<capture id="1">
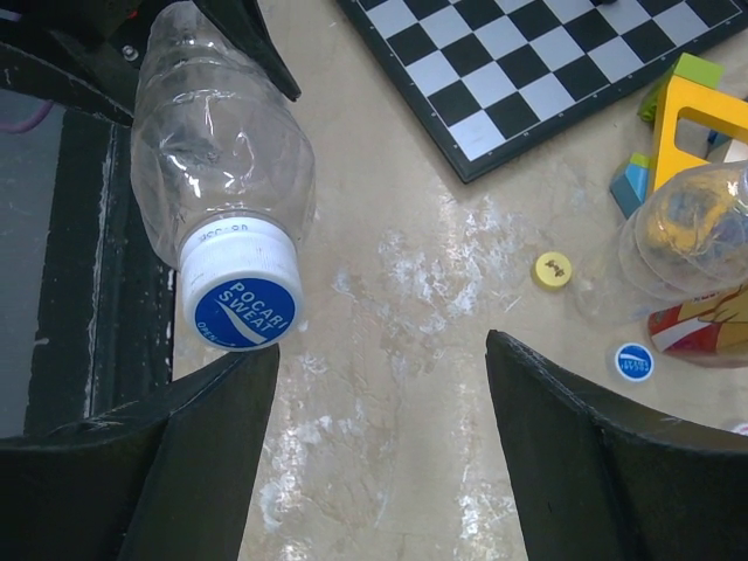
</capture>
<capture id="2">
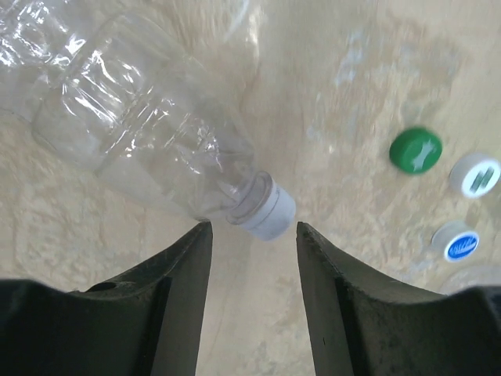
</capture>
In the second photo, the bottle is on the left.
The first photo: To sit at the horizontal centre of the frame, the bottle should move right.
